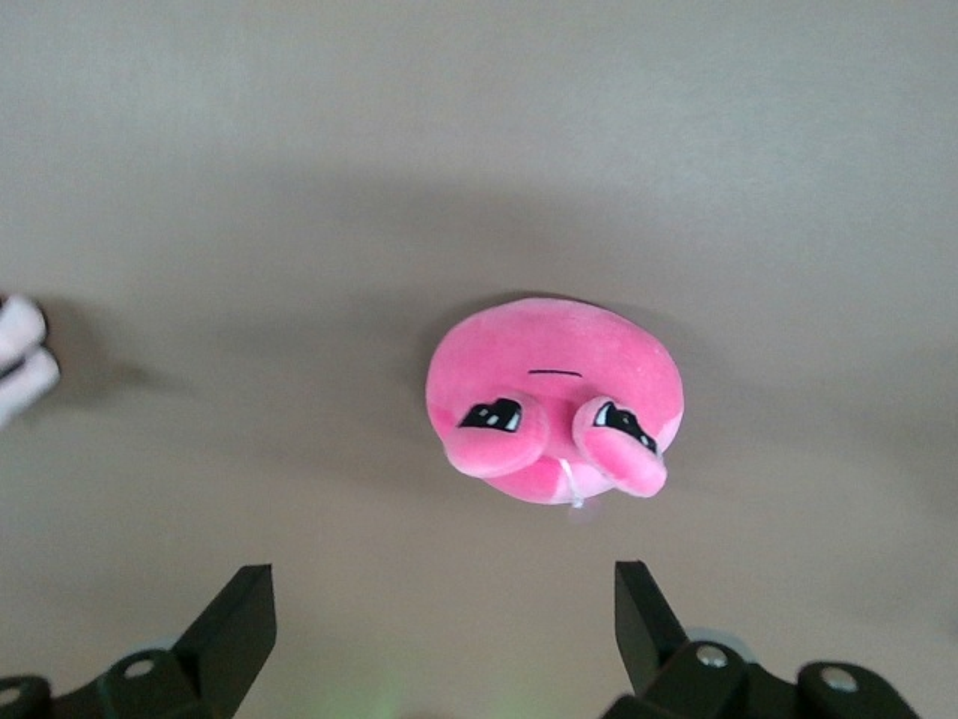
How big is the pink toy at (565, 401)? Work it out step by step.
True size ≈ 18.8 cm
Opposite edges: (427, 391), (681, 411)
Size in the image = sqrt((681 - 427)^2 + (411 - 391)^2) = 255 px
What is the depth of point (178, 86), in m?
0.49
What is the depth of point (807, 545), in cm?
51.0
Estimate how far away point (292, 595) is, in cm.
64.3
